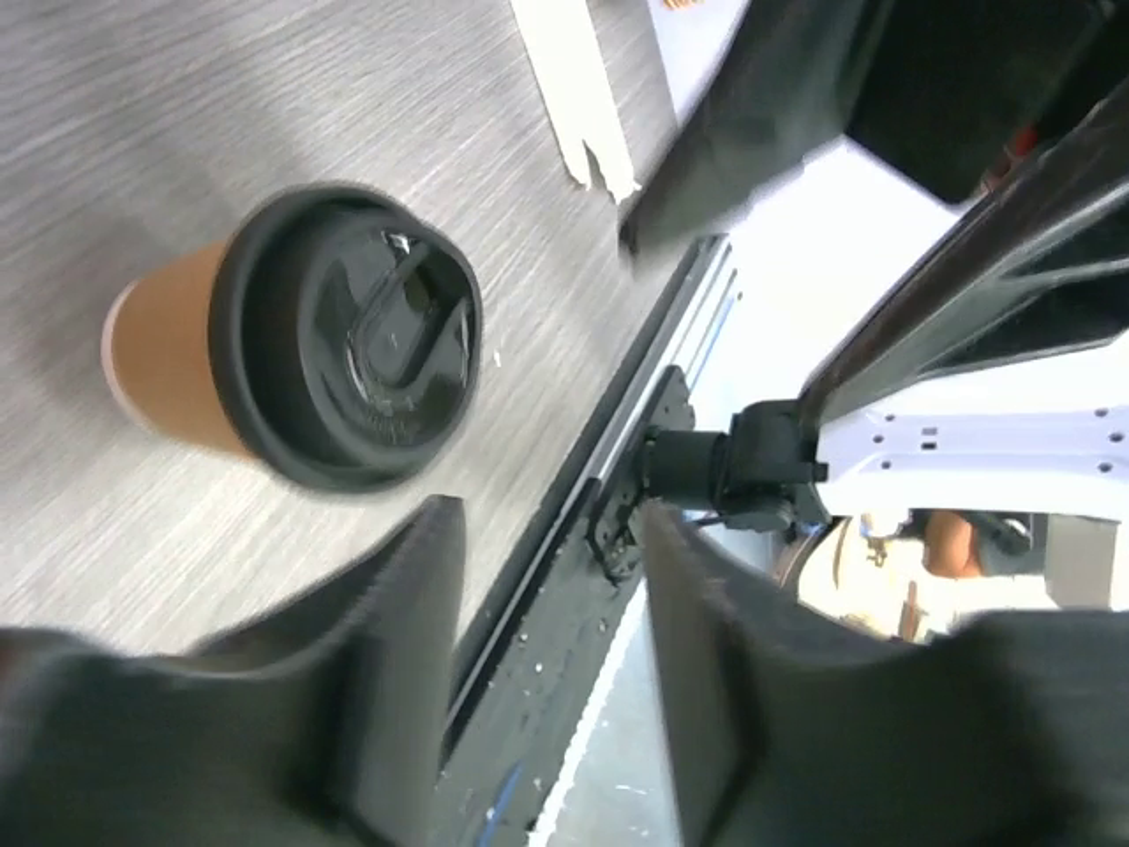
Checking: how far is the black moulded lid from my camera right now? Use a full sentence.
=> By my estimate, the black moulded lid is 180 mm from the camera.
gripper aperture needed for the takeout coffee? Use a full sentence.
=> The true width of the takeout coffee is 103 mm.
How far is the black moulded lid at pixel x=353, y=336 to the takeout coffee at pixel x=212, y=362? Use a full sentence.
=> The direct distance between the black moulded lid and the takeout coffee works out to 34 mm.
